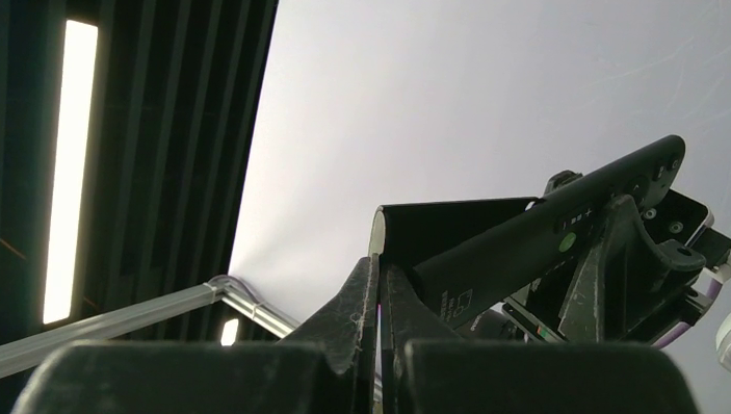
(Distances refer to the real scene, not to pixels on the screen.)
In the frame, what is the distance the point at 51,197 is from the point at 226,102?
90.8cm

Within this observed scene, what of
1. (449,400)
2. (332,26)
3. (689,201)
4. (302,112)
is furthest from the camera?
(302,112)

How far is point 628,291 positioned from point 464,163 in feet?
1.53

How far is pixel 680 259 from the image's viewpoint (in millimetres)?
226

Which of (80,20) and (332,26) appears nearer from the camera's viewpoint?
(332,26)

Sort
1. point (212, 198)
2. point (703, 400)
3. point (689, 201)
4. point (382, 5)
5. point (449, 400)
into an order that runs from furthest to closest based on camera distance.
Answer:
point (212, 198) → point (382, 5) → point (703, 400) → point (689, 201) → point (449, 400)

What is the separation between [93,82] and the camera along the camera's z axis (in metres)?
1.72

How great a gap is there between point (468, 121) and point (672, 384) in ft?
2.14

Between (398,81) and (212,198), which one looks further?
(212,198)

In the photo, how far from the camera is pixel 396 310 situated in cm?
9.8

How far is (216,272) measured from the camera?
2768mm

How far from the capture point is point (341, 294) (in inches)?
4.35

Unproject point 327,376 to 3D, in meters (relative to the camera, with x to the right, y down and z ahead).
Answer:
(-0.003, 0.015, 0.039)

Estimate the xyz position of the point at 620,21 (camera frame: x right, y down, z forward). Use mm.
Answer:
(314, -229, 541)

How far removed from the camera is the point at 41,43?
161.6 cm

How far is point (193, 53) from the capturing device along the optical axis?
2.16m

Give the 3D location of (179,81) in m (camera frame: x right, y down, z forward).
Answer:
(-0.873, -0.589, 2.175)

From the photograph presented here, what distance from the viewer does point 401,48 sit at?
0.69 meters

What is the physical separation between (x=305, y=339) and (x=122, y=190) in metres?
2.20

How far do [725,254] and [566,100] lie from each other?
0.37 m

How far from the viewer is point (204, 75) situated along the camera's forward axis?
2.16 m

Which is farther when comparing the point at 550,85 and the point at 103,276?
the point at 103,276

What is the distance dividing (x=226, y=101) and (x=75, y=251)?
974 mm
